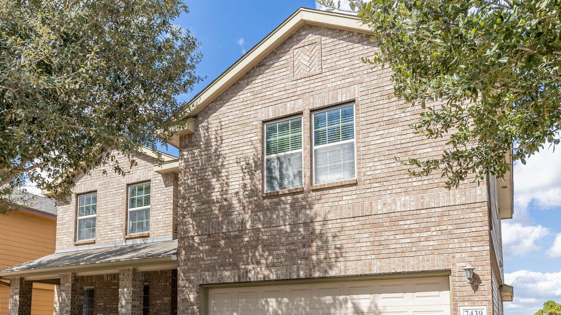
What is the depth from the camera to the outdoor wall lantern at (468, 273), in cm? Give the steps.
Edges: (467, 264), (472, 281)
Physical size across the line of sight ≈ 30.4 cm
Apparent size = √((472 - 467)² + (281 - 264)²) = 18 px
Focal length ≈ 490 px
Distance from the camera = focal length × physical size / apparent size = 490 × 30.4 / 18 = 827.6 cm
